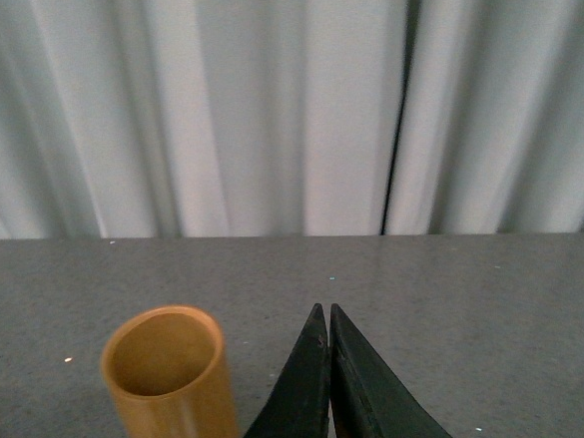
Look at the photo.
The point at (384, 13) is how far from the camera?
45.7 cm or so.
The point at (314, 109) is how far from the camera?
52.0 cm or so.
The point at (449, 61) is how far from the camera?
49.2 cm or so.
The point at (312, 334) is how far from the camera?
8.6 cm or so.
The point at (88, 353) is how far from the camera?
41.9 cm or so.
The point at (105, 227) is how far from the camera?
60.1 cm or so.
